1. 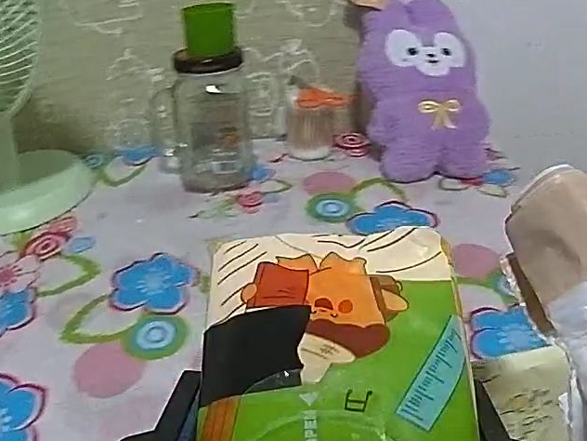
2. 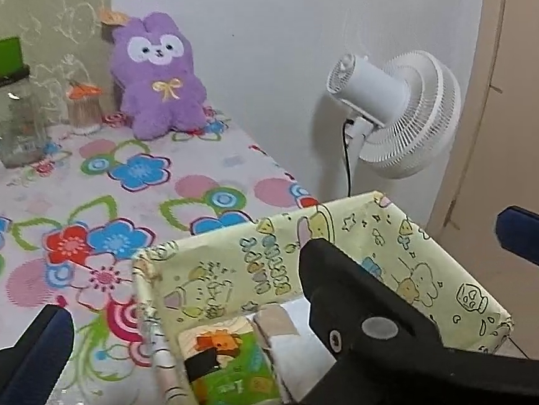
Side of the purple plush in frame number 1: right.
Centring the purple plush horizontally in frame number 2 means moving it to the right.
